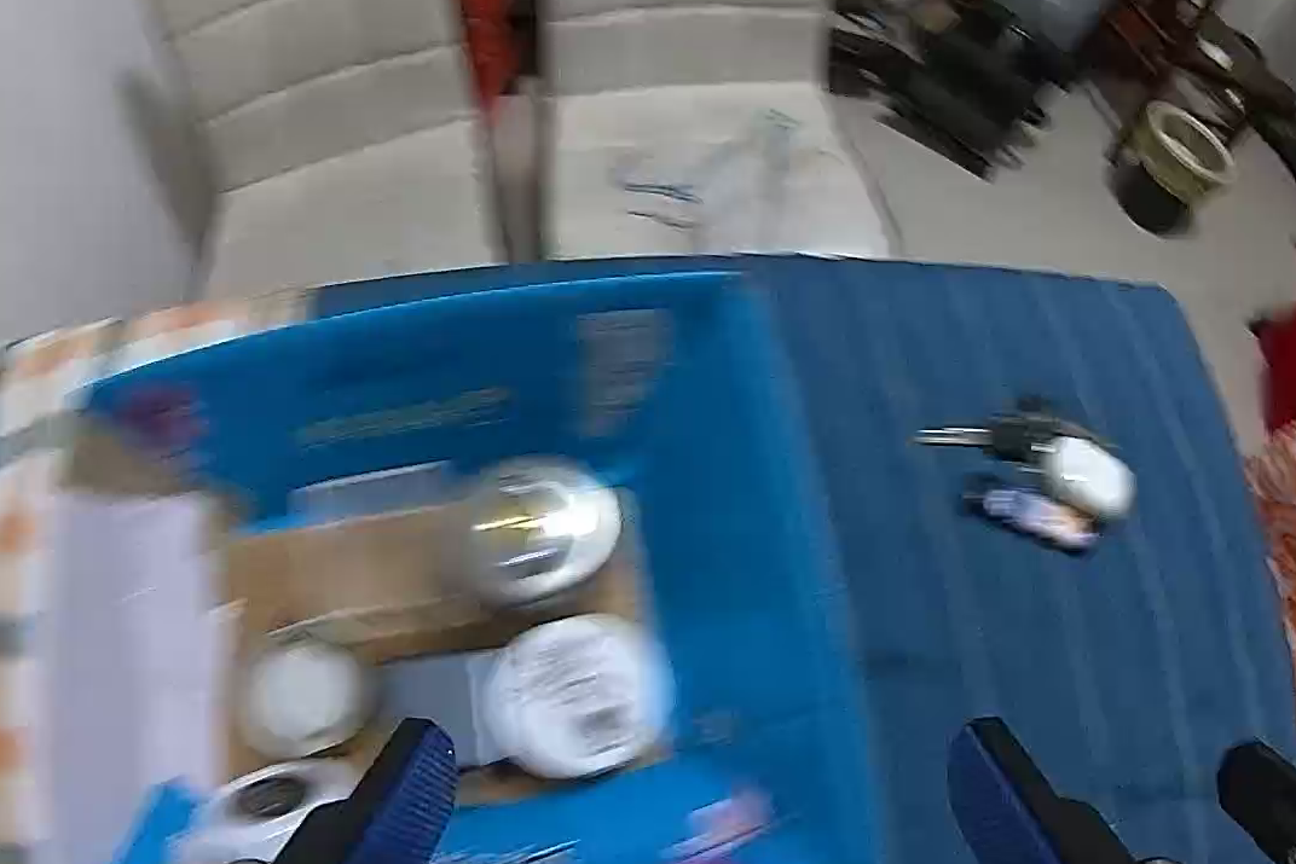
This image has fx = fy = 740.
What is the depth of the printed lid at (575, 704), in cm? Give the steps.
Actual span: about 6.7 cm
Endpoints: (549, 622), (598, 776)
Apparent span = sqrt((598 - 549)^2 + (776 - 622)^2) = 162 px
Depth = focal length * actual span / apparent span = 740 * 6.7 / 162 = 30.6 cm
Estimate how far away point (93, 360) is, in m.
0.38
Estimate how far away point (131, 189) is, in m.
0.78
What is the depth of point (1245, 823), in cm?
12.1
